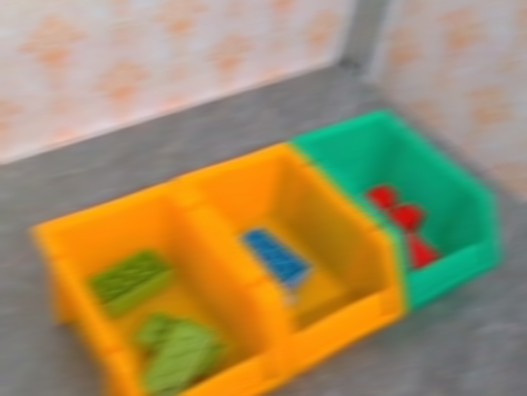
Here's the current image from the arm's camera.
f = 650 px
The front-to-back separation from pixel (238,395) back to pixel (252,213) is 6.6 inches.
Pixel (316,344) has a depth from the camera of 18.8 inches.
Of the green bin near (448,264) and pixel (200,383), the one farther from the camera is the green bin near (448,264).
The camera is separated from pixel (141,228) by 20.6 inches.
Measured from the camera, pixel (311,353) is 18.7 inches away.
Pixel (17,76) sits 24.1 inches from the camera.
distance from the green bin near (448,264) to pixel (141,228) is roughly 10.4 inches
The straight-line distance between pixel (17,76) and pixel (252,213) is 10.1 inches.
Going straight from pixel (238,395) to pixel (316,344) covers 2.9 inches.
